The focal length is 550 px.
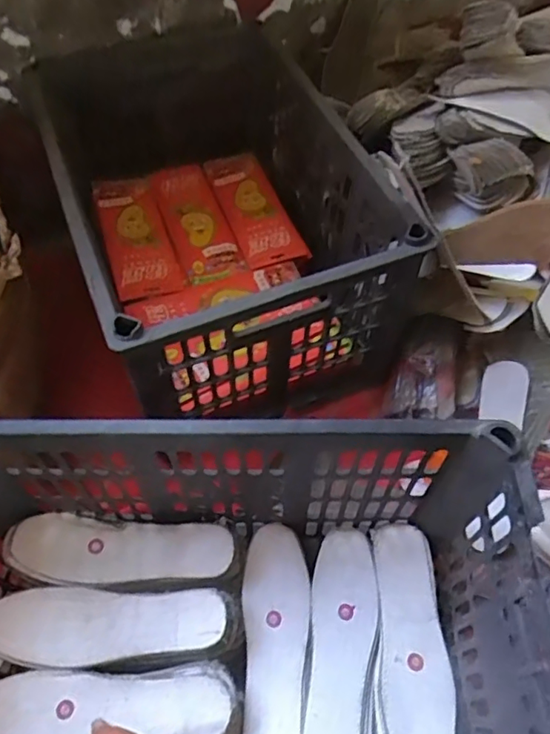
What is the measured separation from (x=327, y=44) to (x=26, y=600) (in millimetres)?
983

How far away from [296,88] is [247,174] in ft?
0.547

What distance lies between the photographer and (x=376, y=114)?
0.723 meters

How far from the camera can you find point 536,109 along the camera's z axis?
27.11 inches

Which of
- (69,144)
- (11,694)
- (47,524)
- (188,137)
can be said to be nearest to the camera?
(11,694)

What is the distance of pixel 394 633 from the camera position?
555 millimetres

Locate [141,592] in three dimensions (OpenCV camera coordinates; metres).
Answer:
(-0.134, 0.225, 0.549)

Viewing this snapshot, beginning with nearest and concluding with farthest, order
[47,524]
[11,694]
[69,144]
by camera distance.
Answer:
1. [11,694]
2. [47,524]
3. [69,144]

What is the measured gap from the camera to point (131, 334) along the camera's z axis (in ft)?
1.600

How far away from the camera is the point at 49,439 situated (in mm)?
444

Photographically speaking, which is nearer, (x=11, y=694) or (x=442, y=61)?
(x=11, y=694)

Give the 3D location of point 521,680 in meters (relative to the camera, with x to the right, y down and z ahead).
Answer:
(0.180, 0.229, 0.400)

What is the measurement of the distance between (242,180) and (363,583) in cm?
63.7

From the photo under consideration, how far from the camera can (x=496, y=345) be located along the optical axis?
692mm

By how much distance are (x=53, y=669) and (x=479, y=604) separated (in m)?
0.391

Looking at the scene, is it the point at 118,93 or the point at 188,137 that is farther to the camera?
the point at 188,137

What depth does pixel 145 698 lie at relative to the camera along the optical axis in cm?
50.1

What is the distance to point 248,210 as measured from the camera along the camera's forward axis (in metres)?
0.877

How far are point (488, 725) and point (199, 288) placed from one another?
1.952 ft

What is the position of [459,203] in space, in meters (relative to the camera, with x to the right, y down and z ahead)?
(0.248, -0.220, 0.740)

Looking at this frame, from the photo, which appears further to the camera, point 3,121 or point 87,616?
point 3,121

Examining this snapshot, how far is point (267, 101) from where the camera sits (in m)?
0.879

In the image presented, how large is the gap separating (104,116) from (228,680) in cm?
77.7
